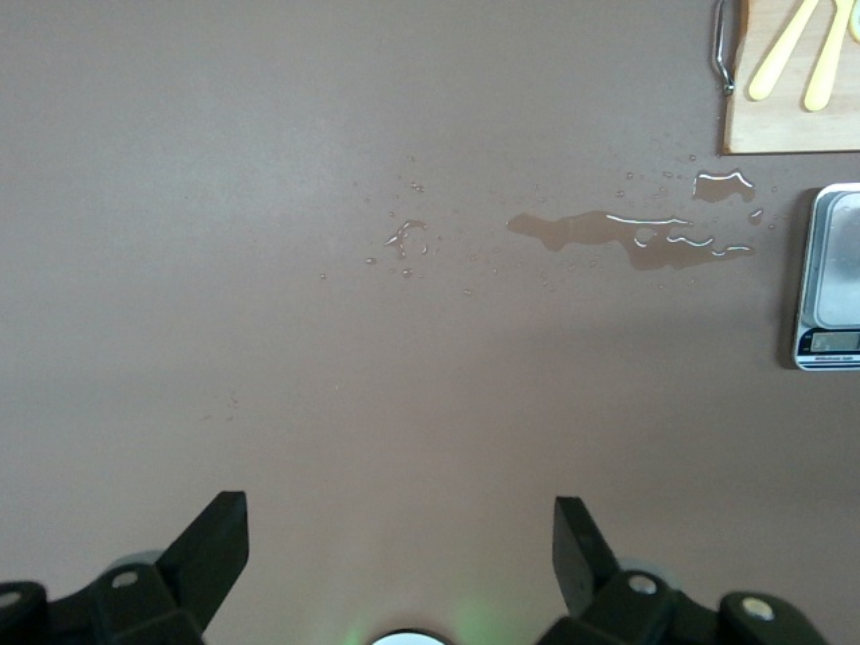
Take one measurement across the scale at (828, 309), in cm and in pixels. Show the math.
Real size ≈ 20.1 cm
Opposite edges: (827, 187), (827, 370)
Apparent size = 370 − 187 = 183 px
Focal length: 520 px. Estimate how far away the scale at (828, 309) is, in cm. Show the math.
Depth = focal length × real size / apparent size = 520 × 20.1 / 183 = 57.1 cm
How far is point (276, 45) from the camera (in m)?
0.54
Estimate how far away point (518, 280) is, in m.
0.59
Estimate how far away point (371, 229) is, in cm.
57.9
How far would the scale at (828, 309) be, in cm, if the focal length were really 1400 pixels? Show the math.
Depth = focal length × real size / apparent size = 1400 × 20.1 / 183 = 153.8 cm
